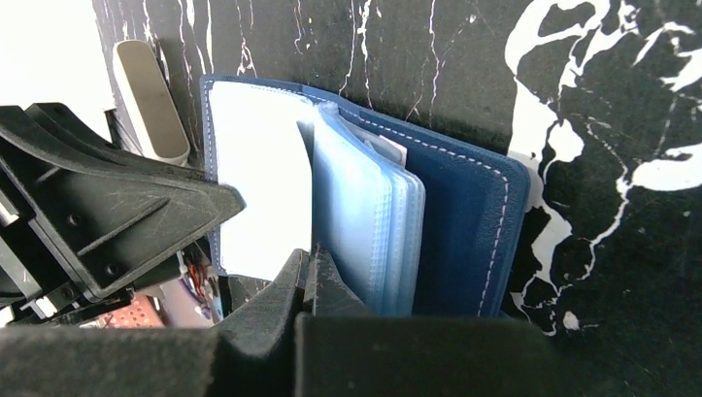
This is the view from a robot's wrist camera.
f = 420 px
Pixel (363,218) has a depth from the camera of 113 mm.
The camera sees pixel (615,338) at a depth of 95 mm.
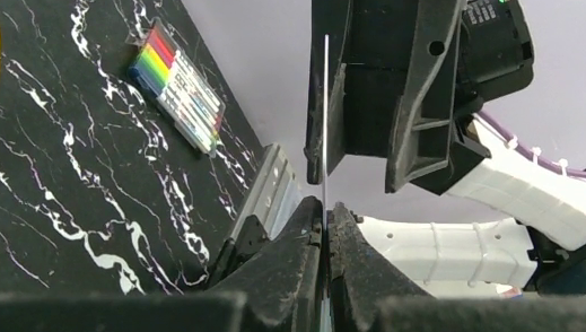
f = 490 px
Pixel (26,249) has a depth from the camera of 347 mm.
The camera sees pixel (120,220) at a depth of 437 mm.
